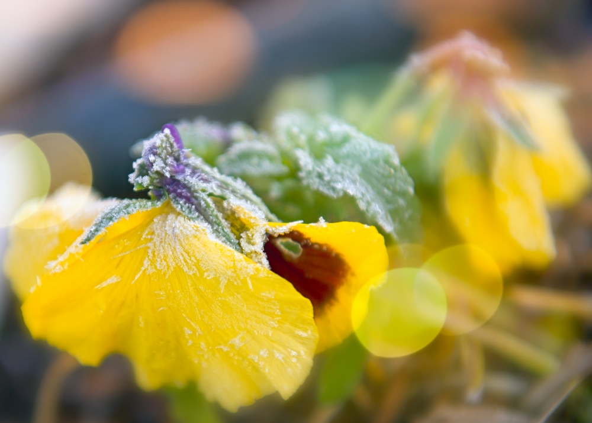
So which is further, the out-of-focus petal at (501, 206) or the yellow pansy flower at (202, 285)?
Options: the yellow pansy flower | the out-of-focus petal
the out-of-focus petal

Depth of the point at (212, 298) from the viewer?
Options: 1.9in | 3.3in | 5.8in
3.3in

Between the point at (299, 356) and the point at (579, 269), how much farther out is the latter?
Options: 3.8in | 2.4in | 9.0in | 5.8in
2.4in

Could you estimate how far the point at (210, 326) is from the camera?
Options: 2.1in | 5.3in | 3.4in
3.4in

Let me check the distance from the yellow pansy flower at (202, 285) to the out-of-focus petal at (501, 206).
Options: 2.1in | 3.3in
2.1in

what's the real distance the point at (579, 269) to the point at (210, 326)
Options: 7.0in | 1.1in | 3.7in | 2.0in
3.7in

